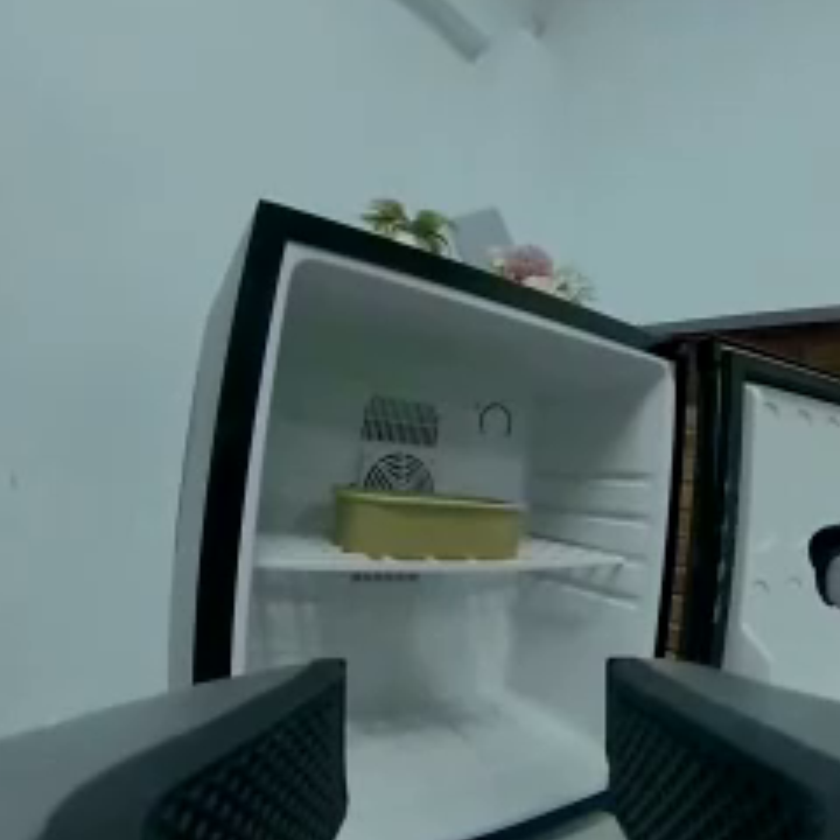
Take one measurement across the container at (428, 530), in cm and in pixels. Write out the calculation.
Actual size ≈ 15.6 cm
Edges: (335, 521), (524, 537)
Size in pixels = √((524 - 335)² + (537 - 521)²) = 190 px
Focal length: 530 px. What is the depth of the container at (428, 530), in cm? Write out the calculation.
Distance from the camera = focal length × actual size / size in pixels = 530 × 15.6 / 190 = 43.5 cm
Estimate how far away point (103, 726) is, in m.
0.06
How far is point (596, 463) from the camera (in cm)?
55.7
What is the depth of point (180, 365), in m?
0.68
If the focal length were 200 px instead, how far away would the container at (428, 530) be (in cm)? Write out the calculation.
Distance from the camera = focal length × actual size / size in pixels = 200 × 15.6 / 190 = 16.4 cm
